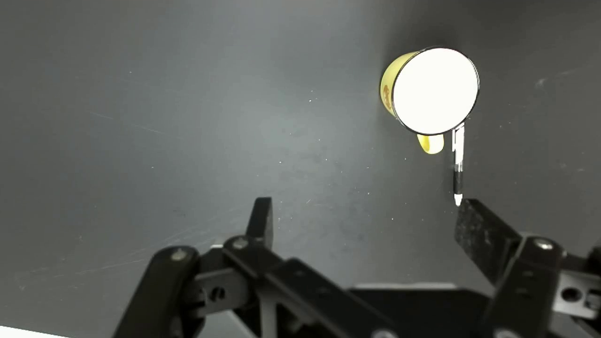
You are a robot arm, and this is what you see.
Which of these is closer to the viewer: the spot at pixel (417, 109) or the pen at (459, 165)?
Answer: the spot at pixel (417, 109)
Which of these is closer to the viewer: the spot at pixel (45, 190) or the yellow mug at (434, 91)?
Answer: the yellow mug at (434, 91)
Which of these is closer to the viewer: the spot at pixel (96, 94) or the spot at pixel (575, 243)?
Answer: the spot at pixel (96, 94)
Depth reading at the spot at pixel (436, 184)?
Answer: 50.3 centimeters
How far does the camera sit from the spot at pixel (211, 124)?
Answer: 47.4 centimeters
How far are the spot at pixel (575, 243) and the yellow mug at (434, 91) from each other?
Answer: 38.1 centimeters
